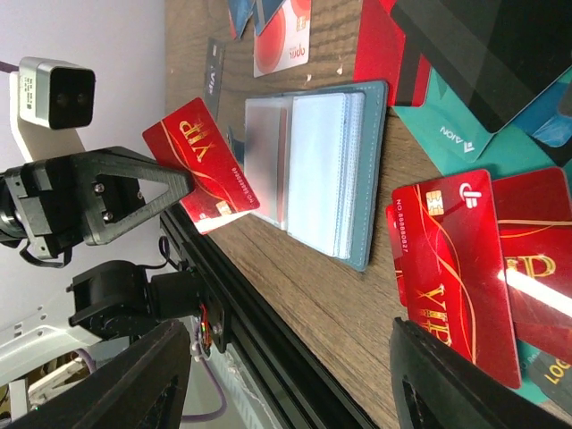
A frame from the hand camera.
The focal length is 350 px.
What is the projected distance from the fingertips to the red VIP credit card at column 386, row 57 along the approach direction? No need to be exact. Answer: 12 cm
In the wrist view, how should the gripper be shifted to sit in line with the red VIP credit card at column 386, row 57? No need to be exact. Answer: right by 5 cm and up by 7 cm
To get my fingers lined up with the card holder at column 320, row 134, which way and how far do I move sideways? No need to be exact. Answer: right by 2 cm
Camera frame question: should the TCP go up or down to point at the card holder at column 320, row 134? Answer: up
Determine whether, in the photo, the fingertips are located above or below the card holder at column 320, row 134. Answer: below
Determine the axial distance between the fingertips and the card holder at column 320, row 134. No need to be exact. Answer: 14 cm
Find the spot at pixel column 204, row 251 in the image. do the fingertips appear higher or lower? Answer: lower
